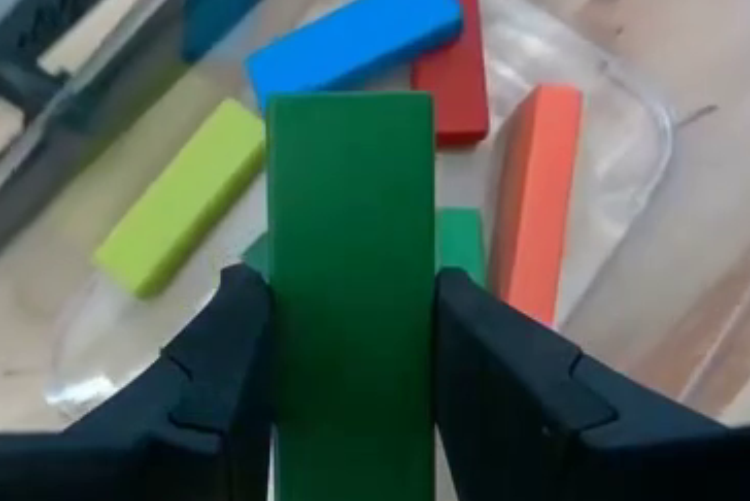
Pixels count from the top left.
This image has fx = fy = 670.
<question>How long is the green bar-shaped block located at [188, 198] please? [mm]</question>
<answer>About 74 millimeters</answer>
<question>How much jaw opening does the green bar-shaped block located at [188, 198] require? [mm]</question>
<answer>About 25 millimeters</answer>
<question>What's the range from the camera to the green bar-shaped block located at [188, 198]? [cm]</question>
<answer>About 23.4 centimeters</answer>
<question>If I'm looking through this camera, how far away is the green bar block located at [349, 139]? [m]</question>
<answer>About 0.098 meters</answer>
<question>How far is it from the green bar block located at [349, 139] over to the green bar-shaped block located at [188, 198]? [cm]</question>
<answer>About 14.3 centimeters</answer>
